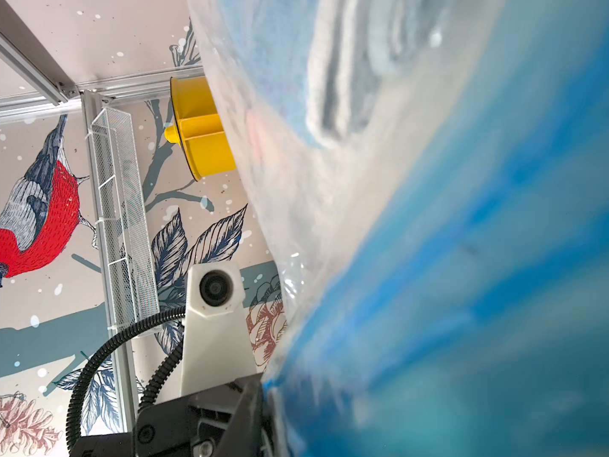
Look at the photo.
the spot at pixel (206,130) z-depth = 0.43 meters
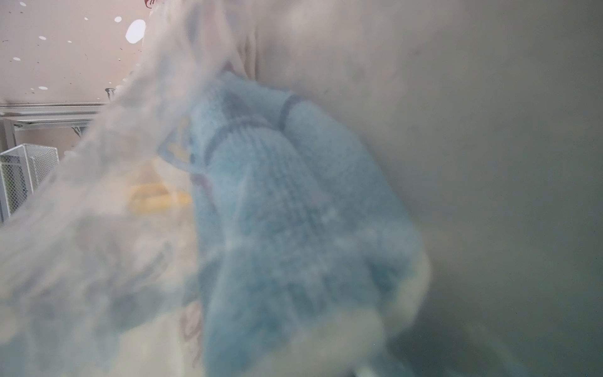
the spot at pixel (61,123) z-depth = 0.54 meters
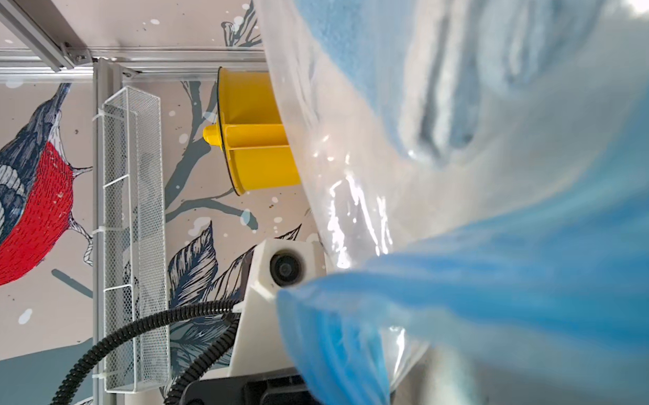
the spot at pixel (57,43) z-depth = 0.71 meters
